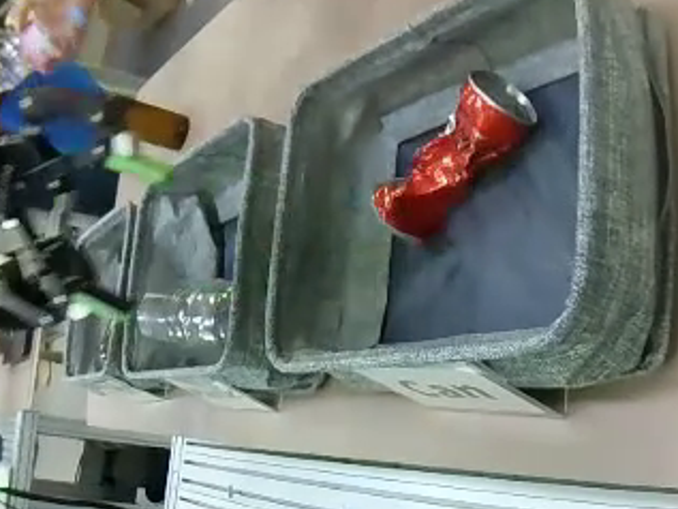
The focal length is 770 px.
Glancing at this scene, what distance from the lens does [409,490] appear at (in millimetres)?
726

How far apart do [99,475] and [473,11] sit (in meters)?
2.652

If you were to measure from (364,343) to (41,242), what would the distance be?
0.794 ft

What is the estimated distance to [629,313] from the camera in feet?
1.156

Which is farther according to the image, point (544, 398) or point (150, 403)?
point (150, 403)

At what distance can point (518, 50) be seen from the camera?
19.60 inches

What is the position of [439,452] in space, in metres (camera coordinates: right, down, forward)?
(0.069, 0.133, 0.509)

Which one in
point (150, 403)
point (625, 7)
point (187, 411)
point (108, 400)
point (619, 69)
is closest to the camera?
point (619, 69)

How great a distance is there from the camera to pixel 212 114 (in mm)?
1012

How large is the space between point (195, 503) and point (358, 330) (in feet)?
2.212

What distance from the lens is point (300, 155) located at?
0.593 meters

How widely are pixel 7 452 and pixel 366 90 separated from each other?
229.2 cm

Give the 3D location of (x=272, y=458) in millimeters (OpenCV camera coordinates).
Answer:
(-84, 258, 958)

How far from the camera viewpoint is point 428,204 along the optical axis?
0.520 metres

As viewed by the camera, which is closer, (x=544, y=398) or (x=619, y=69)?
(x=619, y=69)

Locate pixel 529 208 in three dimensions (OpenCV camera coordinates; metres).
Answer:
(0.119, -0.030, 0.477)

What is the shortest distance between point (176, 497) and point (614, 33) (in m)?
1.039

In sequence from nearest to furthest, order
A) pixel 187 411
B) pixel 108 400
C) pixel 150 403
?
pixel 187 411 → pixel 150 403 → pixel 108 400

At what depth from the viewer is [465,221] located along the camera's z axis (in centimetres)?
52.4

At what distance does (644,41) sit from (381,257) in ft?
0.854

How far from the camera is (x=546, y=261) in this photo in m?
0.455

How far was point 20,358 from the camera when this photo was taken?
97.04 inches

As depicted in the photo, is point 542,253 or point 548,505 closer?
point 542,253
